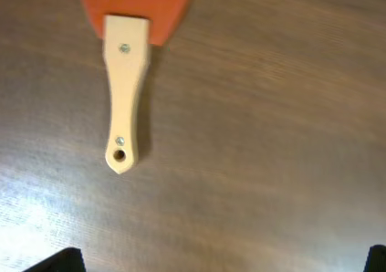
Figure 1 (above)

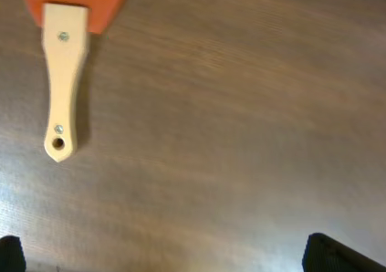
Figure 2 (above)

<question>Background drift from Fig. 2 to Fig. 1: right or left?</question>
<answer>Right.</answer>
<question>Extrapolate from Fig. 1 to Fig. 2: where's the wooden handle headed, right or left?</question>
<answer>Left.</answer>
